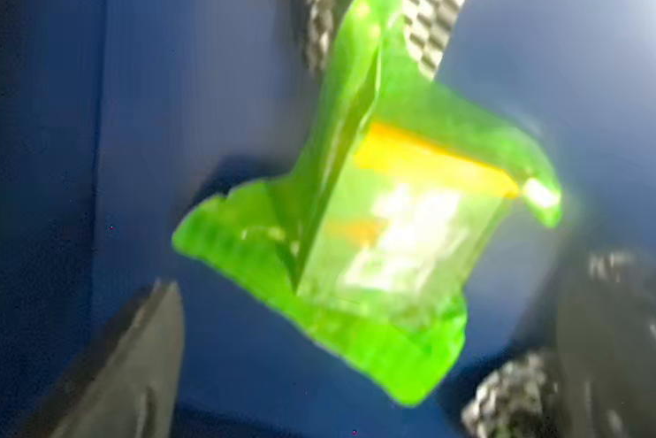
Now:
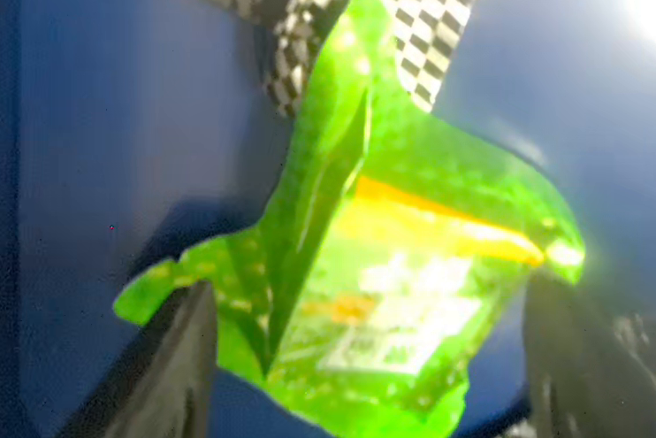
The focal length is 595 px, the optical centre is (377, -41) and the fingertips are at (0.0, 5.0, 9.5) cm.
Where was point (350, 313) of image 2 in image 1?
[364, 235]
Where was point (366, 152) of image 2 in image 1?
[376, 99]
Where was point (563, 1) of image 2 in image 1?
out of view
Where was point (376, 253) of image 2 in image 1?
[383, 182]
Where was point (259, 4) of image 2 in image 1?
out of view
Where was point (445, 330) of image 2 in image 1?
[440, 254]
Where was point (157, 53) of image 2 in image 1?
[214, 22]
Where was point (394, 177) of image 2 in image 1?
[399, 121]
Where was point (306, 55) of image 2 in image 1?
[331, 23]
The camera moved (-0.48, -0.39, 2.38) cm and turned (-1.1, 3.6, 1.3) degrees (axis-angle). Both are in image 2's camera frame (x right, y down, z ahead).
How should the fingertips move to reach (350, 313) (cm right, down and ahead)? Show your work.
In image 1: (364, 235)
Lens distortion: small
Corrected for the turn = (364, 235) rotated by (1.1, -3.6, -1.3) degrees = (333, 223)
Parallax in y = 223 - 313 = -90 px
Pixels from centre = 223 - (-41) = 264 px
Depth = (focal length * move down - pixels from centre * move ahead) / parallax = (595 * (-0.39) - 264 * 2.38) / (-90) = (-232.05 - 628.32) / (-90) = -860.37 / (-90) = 9.6 cm
Right of the camera: about -0.4 cm
Down from the camera: about 5.3 cm
From the fingertips = (right, down, depth) - fingertips = (-0.4, 5.3, 9.6) - (0.0, 5.0, 9.5) = (-0.4, 0.3, 0.1) cm
Between the fingers? yes
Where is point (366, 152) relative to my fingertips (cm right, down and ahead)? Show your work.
In image 1: (376, 99)
Lens distortion: small
Corrected for the turn = (376, 99) rotated by (1.1, -3.6, -1.3) degrees = (342, 88)
Parallax in y = 88 - 152 = -64 px
Pixels from centre = 88 - (-41) = 129 px
Depth = (focal length * move down - pixels from centre * move ahead) / parallax = (595 * (-0.39) - 129 * 2.38) / (-64) = (-232.05 - 307.02) / (-64) = -539.07 / (-64) = 8.4 cm
Right of the camera = (x - centre x) * depth / focal length = (366 - 377) * 8.4 / 595 = -0.2 cm
Down from the camera = (y - centre y) * depth / focal length = (152 - (-41)) * 8.4 / 595 = 2.7 cm
From the fingertips = (right, down, depth) - fingertips = (-0.2, 2.7, 8.4) - (0.0, 5.0, 9.5) = (-0.2, -2.3, -1.1) cm
Between the fingers? no
